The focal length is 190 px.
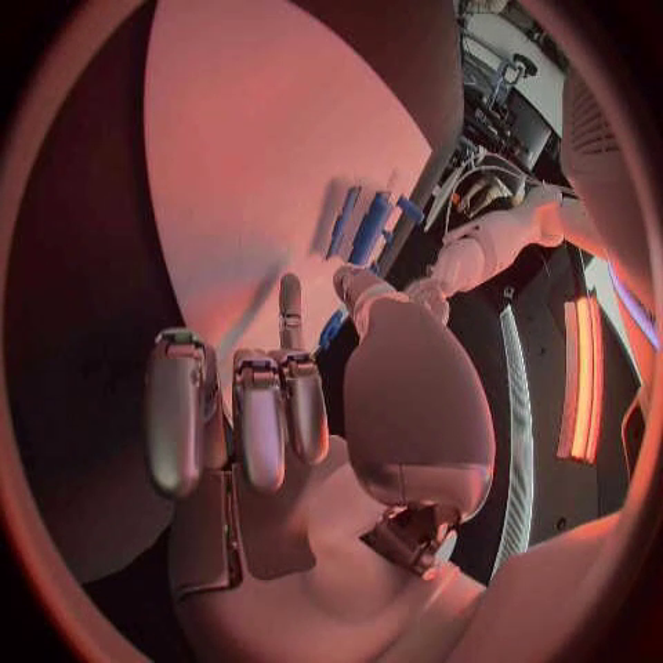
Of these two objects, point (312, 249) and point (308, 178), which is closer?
point (308, 178)

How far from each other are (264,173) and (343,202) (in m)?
0.086

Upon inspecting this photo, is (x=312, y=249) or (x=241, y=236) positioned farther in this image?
(x=312, y=249)

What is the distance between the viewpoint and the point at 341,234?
5.95 inches

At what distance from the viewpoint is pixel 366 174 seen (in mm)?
145

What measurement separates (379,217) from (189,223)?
0.467 ft

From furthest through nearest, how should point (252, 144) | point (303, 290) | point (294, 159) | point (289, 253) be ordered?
1. point (303, 290)
2. point (289, 253)
3. point (294, 159)
4. point (252, 144)

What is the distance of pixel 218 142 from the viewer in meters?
0.049

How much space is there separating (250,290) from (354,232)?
0.101 metres

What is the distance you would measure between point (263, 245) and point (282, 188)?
0.097ft

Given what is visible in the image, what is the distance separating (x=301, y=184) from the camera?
98mm

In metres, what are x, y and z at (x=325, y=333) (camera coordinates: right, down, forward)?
(-0.004, 0.006, 0.367)

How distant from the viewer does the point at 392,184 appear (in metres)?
0.204

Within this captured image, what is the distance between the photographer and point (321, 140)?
3.38 inches

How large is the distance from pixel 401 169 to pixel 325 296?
0.565 ft

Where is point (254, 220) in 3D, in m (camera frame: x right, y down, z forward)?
(-0.039, -0.047, 0.088)

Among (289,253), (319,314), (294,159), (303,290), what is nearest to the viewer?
(294,159)

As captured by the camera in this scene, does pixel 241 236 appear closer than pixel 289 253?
Yes

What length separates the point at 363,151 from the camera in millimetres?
121

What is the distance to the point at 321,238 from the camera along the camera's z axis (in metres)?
0.153

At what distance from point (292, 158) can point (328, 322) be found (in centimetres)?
28.2

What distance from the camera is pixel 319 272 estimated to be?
0.637 ft

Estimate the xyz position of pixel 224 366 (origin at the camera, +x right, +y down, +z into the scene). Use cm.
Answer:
(-8.5, 2.4, 13.8)
